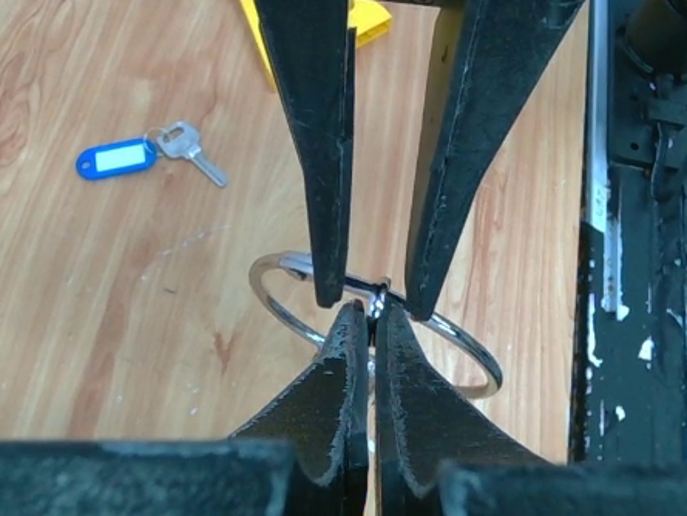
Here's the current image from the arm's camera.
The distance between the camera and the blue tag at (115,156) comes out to 41 cm.
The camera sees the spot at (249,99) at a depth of 44 cm.
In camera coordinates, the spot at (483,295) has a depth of 40 cm.
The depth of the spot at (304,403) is 9 cm.
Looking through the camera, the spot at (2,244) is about 39 cm away.
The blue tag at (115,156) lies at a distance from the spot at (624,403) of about 34 cm.
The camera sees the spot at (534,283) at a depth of 41 cm.
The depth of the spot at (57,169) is 41 cm.
